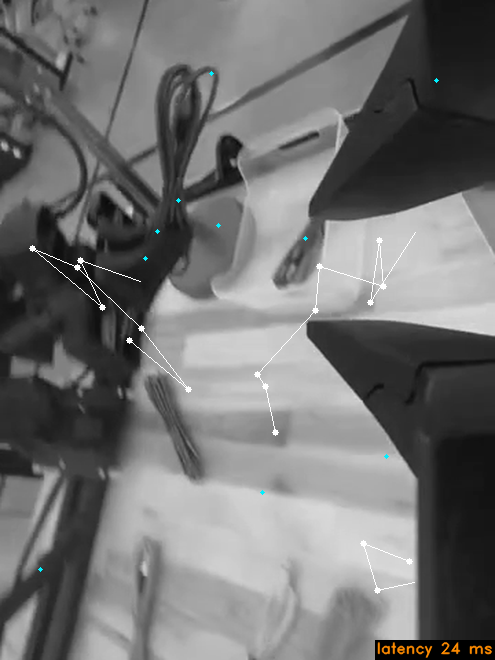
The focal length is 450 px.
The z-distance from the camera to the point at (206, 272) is 58.0 centimetres.
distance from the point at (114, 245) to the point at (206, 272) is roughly 22.6 centimetres
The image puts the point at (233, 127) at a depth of 242.9 centimetres.
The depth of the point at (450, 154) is 7.0 centimetres.
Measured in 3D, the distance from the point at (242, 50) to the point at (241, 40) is 10.5 centimetres.
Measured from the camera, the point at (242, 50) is 263.1 centimetres away.
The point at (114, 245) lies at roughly 36.1 centimetres from the camera.
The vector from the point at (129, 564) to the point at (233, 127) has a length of 235.8 centimetres.
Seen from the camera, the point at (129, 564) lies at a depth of 54.5 centimetres.
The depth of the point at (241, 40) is 267.9 centimetres.
